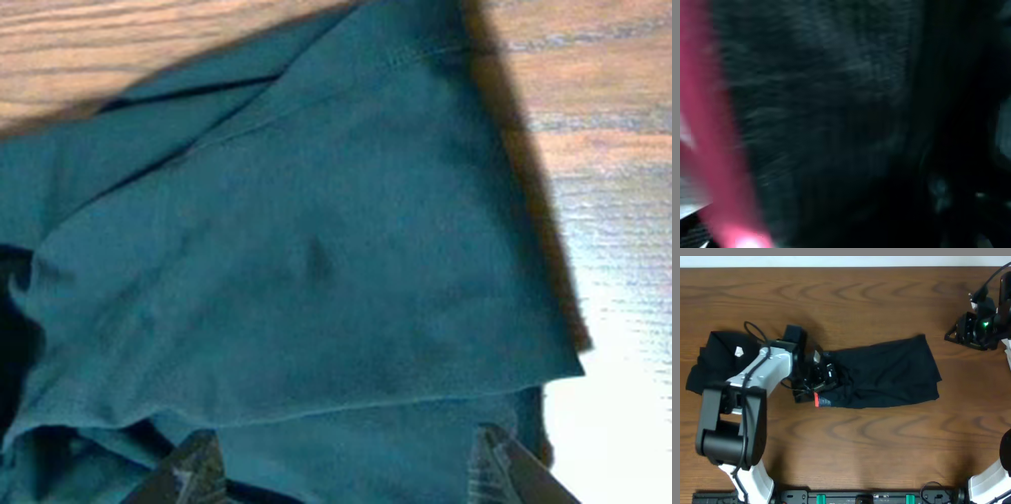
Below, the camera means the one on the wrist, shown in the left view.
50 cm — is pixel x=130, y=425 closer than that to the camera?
yep
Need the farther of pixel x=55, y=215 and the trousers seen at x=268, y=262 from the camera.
pixel x=55, y=215
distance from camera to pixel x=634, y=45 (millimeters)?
220 mm
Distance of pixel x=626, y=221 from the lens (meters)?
0.234 m
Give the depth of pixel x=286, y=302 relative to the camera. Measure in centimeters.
28.3 cm
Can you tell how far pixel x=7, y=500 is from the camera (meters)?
0.369 m
